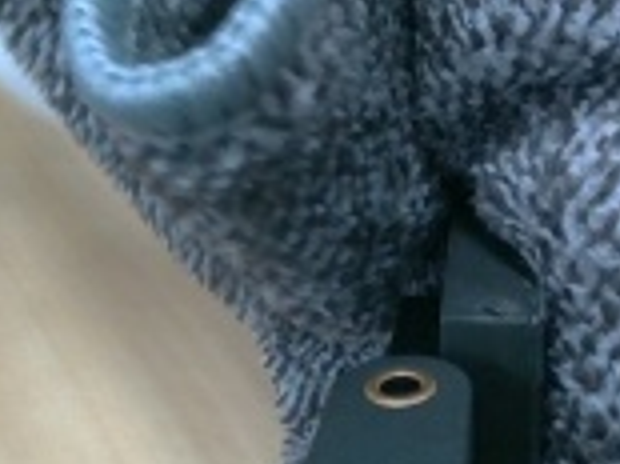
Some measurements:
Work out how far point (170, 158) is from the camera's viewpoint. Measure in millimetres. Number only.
82
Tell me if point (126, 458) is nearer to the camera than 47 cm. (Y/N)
Y
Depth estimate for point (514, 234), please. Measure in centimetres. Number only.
8.4
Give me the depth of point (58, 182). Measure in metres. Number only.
0.327
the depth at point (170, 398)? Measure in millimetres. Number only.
258
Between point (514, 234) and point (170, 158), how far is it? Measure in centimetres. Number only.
3.2
